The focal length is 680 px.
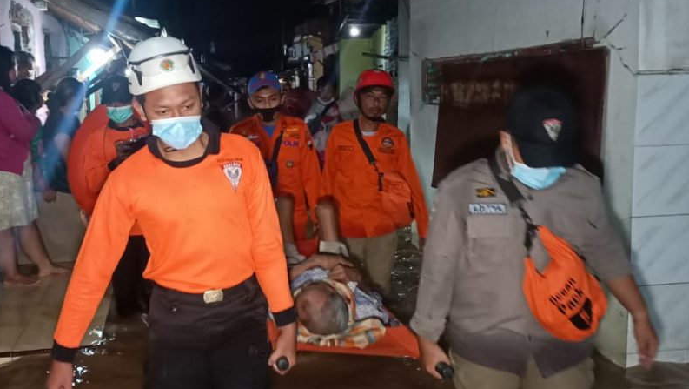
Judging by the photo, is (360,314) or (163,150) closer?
(163,150)

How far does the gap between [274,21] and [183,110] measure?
3684cm

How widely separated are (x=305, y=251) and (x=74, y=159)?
7.32ft

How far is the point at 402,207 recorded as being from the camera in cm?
575

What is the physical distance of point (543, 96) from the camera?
9.23ft

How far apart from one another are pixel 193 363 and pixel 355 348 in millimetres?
2435

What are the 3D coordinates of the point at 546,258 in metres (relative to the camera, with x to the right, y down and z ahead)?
(0.85, 0.27, 2.94)

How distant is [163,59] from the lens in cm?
280

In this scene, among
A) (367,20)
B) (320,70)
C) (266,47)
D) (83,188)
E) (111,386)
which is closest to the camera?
(111,386)

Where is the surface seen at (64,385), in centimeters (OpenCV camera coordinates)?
(-117, 80, 275)

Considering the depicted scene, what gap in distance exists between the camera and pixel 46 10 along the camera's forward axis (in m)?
12.6

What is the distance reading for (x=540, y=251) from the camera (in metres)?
2.94

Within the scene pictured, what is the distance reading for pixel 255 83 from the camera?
6.36 meters

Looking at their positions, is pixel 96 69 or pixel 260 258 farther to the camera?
pixel 96 69

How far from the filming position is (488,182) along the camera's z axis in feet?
9.88

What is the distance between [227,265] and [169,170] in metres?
0.48

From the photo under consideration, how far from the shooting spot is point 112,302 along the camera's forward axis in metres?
6.45

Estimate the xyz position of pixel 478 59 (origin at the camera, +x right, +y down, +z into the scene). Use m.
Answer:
(1.33, -1.35, 6.87)

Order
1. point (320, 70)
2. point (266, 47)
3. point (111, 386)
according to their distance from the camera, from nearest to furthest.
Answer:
point (111, 386)
point (320, 70)
point (266, 47)

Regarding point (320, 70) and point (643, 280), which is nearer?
point (643, 280)

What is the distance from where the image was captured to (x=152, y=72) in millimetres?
2796

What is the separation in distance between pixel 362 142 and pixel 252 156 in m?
2.84

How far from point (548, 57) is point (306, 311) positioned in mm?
2805
